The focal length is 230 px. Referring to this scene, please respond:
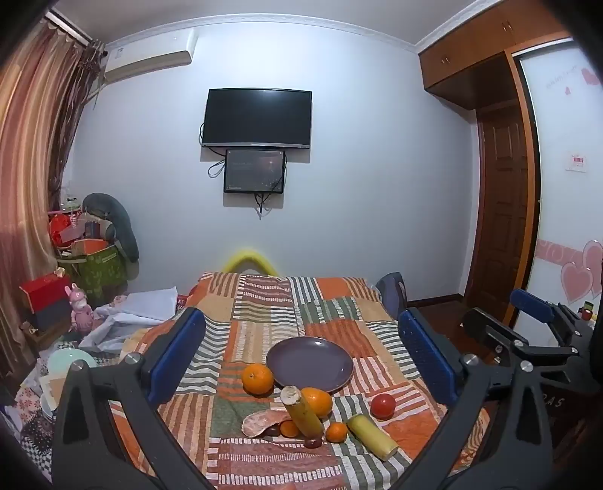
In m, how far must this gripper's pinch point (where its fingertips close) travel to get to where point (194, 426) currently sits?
0.355

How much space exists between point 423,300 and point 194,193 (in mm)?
2168

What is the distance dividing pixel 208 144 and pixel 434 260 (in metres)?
2.098

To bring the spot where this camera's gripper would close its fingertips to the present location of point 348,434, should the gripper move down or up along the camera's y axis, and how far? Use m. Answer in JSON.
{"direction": "down", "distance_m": 0.290}

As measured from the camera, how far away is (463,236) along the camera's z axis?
1922mm

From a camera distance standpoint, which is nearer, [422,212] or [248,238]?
[248,238]

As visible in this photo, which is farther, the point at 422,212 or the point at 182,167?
the point at 422,212

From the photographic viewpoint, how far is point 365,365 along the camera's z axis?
48.4 cm

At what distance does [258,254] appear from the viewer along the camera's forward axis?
162.4 cm

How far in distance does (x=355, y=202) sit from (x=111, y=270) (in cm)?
185.6

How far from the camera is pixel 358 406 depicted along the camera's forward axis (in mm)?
361

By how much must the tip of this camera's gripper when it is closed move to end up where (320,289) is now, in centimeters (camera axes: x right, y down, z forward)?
(6.7, 13.9, 72.6)

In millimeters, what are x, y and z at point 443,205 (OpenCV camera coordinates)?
(1270, -335, 1805)

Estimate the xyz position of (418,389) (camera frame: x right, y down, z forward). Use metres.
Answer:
(0.251, 0.318, 0.381)

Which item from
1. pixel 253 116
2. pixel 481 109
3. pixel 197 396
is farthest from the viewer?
pixel 481 109

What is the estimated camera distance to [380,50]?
1433 mm

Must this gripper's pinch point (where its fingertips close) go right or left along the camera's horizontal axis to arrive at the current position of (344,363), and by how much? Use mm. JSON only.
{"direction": "right", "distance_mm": 97}

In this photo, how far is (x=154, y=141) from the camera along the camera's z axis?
1.327m

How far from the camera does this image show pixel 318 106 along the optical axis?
4.856ft

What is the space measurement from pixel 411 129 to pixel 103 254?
2.523 metres

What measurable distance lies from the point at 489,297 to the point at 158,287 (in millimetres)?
2894

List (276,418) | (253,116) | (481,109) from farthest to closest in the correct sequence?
(481,109)
(253,116)
(276,418)

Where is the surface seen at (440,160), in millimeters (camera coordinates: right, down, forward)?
(1238, -737, 1718)

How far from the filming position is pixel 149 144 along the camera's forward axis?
4.343 feet

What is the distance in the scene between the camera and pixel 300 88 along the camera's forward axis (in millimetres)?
1433

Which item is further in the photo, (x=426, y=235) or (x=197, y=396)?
(x=426, y=235)

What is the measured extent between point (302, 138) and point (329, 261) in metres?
0.909
